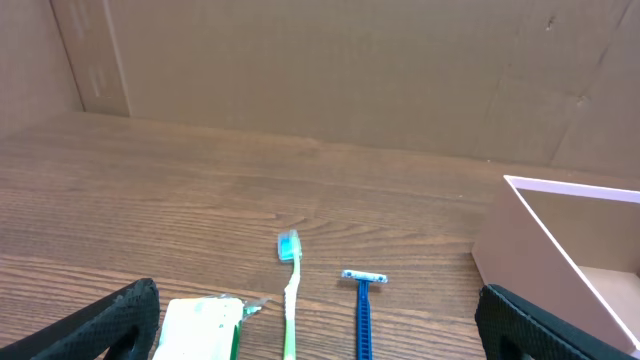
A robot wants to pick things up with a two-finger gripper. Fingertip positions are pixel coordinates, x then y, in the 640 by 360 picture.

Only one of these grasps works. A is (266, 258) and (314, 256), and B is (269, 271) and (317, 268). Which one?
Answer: A

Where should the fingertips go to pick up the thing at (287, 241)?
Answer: [[268, 256], [311, 253]]

